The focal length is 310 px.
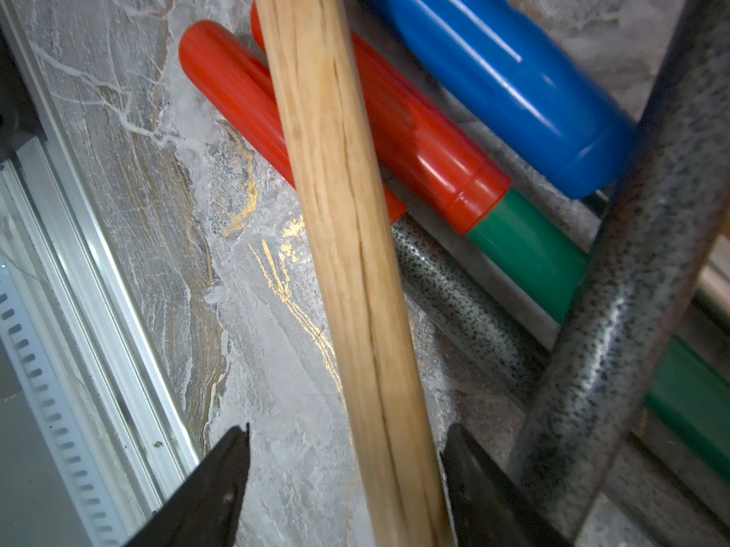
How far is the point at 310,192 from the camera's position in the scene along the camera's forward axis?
82mm

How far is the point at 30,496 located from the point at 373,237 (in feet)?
1.20

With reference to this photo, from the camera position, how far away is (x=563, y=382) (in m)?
0.09

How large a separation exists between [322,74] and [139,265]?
15.8 centimetres

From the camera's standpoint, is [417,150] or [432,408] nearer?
[417,150]

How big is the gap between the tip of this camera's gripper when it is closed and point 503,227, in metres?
0.08

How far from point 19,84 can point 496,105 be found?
250mm

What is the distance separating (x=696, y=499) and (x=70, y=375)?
1.066ft

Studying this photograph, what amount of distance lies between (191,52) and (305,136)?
0.08 metres

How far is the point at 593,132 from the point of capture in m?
0.09

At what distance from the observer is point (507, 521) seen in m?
0.07

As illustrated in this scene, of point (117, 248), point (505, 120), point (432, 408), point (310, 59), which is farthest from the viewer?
point (117, 248)

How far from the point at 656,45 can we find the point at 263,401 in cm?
21.6

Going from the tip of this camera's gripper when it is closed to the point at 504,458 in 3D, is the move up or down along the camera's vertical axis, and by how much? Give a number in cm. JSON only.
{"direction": "down", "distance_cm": 3.0}

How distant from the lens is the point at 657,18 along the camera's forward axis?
106mm

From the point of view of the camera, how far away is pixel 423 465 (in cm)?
8.4

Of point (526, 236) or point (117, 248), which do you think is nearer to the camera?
point (526, 236)

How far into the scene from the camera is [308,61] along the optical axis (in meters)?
0.08

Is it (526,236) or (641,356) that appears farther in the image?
(526,236)

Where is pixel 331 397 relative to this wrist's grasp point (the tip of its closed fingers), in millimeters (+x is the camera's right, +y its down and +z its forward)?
(-13, 11, 63)

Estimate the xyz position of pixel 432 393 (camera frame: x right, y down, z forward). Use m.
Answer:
(0.031, 0.053, 0.147)

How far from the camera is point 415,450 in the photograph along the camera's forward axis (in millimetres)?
83

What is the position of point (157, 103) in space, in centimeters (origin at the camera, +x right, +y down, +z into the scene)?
(-10.6, -8.1, 14.9)

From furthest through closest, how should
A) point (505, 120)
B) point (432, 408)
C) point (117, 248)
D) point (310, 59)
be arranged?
point (117, 248), point (432, 408), point (505, 120), point (310, 59)

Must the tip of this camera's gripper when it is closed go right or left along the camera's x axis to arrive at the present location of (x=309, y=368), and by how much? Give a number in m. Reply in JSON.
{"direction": "left", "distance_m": 0.025}

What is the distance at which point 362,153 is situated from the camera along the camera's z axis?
8.1 centimetres

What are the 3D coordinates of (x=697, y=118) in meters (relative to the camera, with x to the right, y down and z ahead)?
(0.073, -0.032, 0.071)
